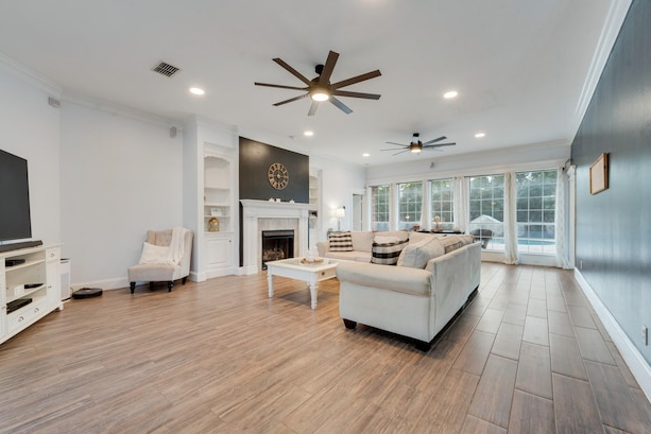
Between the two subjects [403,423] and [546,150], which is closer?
[403,423]

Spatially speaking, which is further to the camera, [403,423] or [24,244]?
[24,244]

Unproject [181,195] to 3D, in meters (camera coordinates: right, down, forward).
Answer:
(-2.74, -0.40, 5.19)

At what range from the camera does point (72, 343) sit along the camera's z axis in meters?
2.48

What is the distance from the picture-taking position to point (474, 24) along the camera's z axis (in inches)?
97.2

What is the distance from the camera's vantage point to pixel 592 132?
3.63 m

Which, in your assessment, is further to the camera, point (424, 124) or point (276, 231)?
point (276, 231)

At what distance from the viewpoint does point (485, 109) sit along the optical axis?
4.42 m

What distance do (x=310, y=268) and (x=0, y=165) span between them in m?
3.33

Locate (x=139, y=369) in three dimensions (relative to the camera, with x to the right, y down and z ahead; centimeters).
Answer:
(-140, 116, 205)

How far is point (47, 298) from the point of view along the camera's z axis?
3.06 m

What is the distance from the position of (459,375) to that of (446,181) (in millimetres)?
6763

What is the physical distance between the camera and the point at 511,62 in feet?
9.99

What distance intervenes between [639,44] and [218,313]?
174 inches

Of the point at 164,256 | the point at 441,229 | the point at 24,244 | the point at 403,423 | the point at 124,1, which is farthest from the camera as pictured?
the point at 441,229

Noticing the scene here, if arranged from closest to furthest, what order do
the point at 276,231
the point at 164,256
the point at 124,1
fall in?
the point at 124,1 → the point at 164,256 → the point at 276,231

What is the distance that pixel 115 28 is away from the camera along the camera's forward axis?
2.58 metres

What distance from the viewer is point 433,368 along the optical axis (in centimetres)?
203

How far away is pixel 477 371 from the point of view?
6.50ft

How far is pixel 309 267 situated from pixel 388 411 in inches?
82.8

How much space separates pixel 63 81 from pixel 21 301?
278 centimetres

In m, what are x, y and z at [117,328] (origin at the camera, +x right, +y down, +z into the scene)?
(-2.15, 1.15, 2.81)

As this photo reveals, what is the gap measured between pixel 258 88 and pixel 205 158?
231 cm
